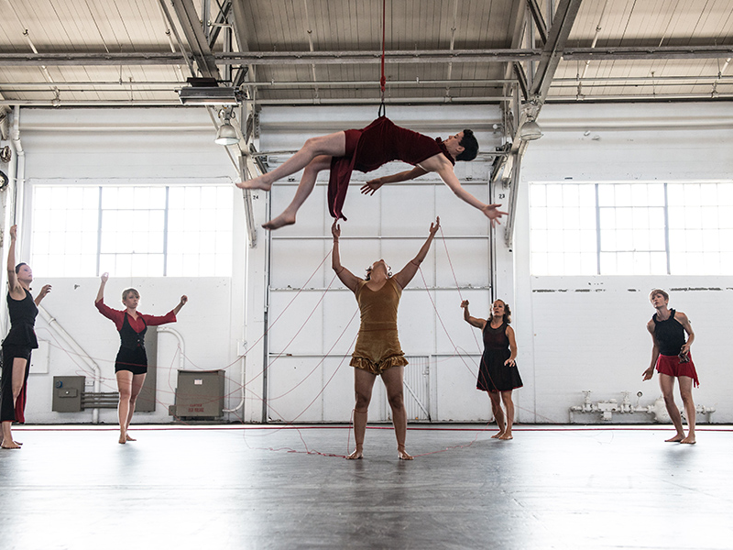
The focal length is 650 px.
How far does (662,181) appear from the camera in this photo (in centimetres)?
1028

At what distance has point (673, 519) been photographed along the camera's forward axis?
269 centimetres

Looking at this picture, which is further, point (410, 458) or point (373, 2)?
point (373, 2)

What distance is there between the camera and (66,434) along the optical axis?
7.13m

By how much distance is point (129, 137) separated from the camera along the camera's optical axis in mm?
10517

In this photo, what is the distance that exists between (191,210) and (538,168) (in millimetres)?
5623

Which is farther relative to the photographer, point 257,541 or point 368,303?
point 368,303

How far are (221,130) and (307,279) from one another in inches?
118

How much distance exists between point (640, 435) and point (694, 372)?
1055mm

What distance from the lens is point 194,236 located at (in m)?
10.4

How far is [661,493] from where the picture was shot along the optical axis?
3.30 meters

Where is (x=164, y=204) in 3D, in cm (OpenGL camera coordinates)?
(-328, 114, -1049)

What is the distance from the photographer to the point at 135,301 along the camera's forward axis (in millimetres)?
6302

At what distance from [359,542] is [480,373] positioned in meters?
4.73

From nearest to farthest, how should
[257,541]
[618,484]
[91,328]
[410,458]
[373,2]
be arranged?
[257,541]
[618,484]
[410,458]
[373,2]
[91,328]

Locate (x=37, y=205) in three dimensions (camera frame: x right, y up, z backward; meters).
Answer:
(-5.34, 1.12, -10.44)

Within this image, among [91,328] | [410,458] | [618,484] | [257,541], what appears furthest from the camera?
[91,328]

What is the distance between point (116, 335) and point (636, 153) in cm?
870

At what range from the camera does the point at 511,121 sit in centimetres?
968

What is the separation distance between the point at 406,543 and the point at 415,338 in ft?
25.5

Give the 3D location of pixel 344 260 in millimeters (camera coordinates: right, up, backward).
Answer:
(-356, 224, -10231)

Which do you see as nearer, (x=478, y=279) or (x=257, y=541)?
(x=257, y=541)

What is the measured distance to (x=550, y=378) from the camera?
9.90 metres
